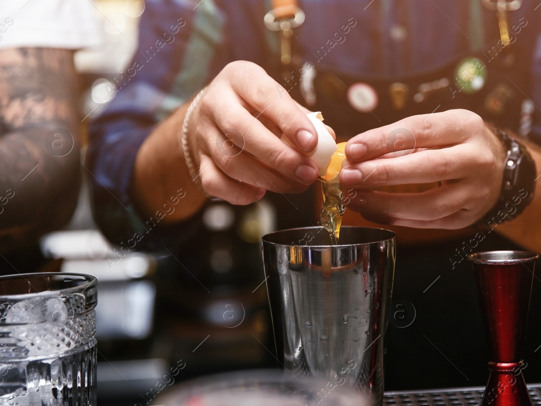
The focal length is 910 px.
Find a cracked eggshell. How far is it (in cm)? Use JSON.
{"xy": [322, 144], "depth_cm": 58.7}
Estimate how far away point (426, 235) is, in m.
0.720
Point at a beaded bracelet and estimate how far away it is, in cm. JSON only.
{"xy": [186, 145], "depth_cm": 68.3}
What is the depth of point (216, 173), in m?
0.652
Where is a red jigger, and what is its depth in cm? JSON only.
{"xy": [505, 339], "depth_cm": 58.3}
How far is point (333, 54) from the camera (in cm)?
70.2
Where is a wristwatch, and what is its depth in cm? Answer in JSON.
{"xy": [513, 182], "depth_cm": 70.8}
